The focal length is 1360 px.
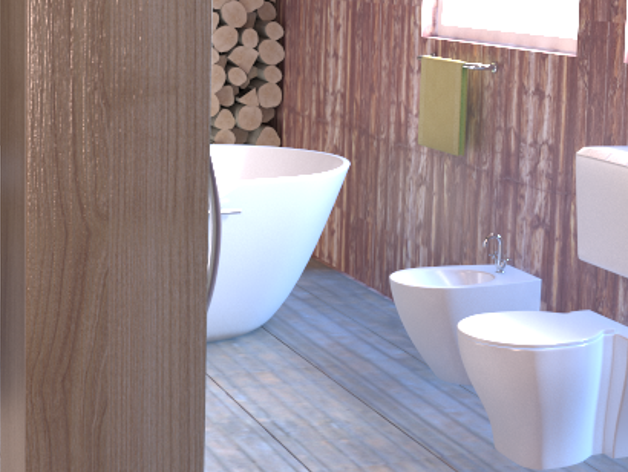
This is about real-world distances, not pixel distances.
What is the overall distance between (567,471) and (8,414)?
2.22 metres

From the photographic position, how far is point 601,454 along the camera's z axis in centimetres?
409

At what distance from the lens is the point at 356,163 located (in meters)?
6.37

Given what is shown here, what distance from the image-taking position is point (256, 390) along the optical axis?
15.4 feet

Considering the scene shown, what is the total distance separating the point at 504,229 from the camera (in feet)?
16.4

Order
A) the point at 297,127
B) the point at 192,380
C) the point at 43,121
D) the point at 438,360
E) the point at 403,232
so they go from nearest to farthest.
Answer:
the point at 43,121
the point at 192,380
the point at 438,360
the point at 403,232
the point at 297,127

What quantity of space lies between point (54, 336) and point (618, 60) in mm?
2717

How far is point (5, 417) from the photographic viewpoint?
7.07 feet

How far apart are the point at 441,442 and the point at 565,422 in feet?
1.42

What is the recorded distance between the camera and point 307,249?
5.34m

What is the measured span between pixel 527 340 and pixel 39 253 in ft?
7.13

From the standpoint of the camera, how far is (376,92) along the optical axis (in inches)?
240

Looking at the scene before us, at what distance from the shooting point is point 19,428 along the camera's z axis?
2024 millimetres

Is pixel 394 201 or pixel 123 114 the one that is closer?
pixel 123 114

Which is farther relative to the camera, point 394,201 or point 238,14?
point 238,14

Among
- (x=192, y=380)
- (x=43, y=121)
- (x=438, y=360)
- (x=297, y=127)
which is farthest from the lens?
(x=297, y=127)

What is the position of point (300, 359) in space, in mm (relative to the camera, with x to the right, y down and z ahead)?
(-43, 451, 5070)

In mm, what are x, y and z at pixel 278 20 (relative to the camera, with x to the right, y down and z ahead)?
(-194, -1162, 7340)

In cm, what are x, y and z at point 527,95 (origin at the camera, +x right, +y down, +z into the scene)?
(76, -50, 479)

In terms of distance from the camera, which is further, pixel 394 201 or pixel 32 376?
pixel 394 201

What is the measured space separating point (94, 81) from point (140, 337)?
373 millimetres

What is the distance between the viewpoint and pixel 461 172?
5.32 meters

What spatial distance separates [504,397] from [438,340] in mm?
790
